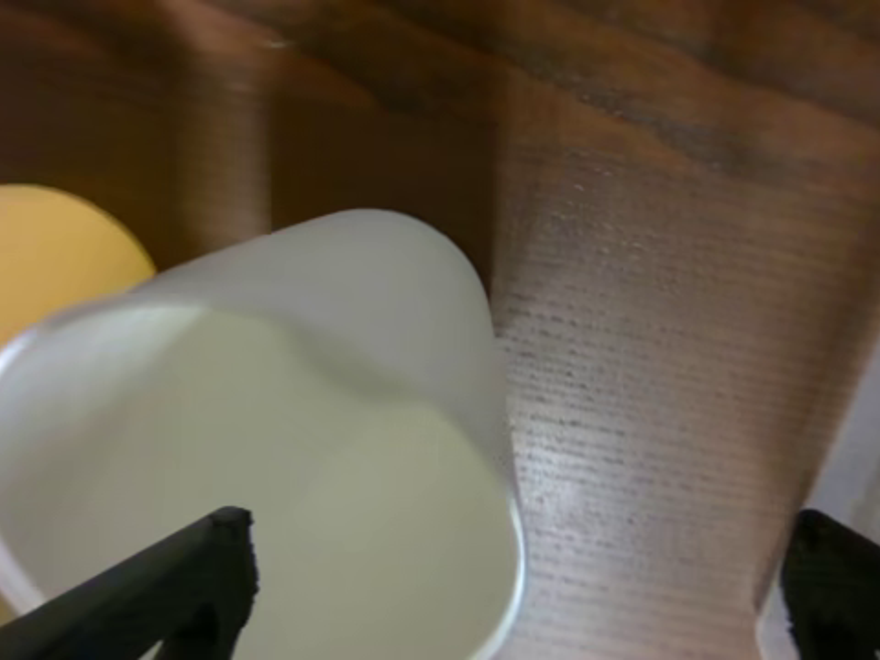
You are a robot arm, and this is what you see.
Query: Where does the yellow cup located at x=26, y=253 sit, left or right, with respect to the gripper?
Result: Left
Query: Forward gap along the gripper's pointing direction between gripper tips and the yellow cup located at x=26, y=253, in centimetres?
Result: Around 4.2 cm
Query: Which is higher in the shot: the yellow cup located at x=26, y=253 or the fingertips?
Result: The yellow cup located at x=26, y=253
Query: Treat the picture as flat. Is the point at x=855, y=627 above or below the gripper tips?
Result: Below
